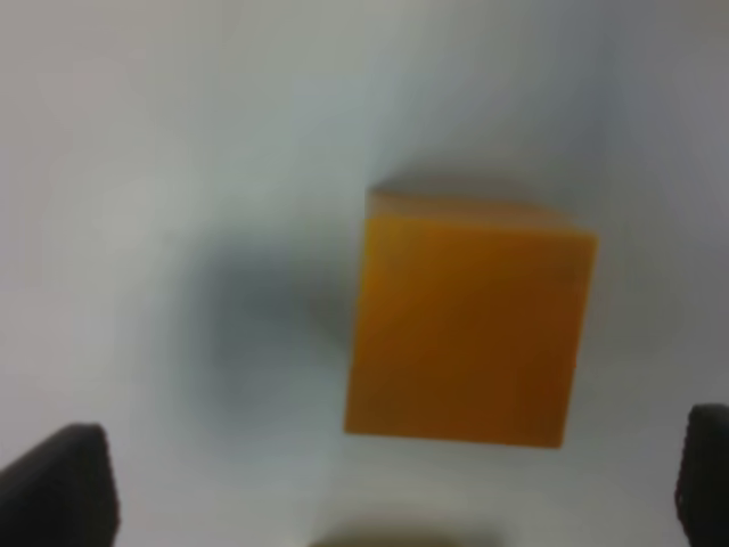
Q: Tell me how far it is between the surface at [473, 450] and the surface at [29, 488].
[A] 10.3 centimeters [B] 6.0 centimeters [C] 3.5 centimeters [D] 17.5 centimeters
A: A
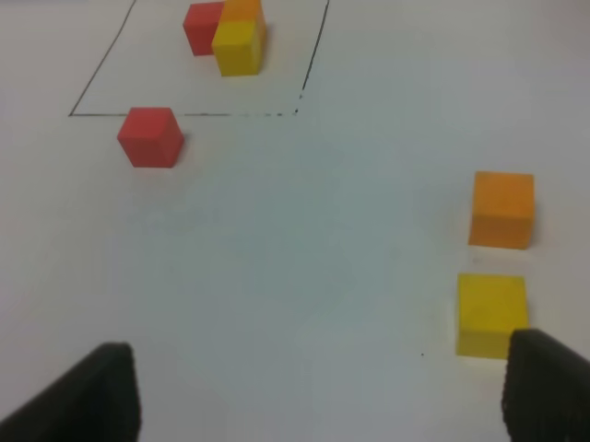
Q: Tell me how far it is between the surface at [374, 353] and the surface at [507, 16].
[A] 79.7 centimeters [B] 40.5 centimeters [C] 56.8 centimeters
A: B
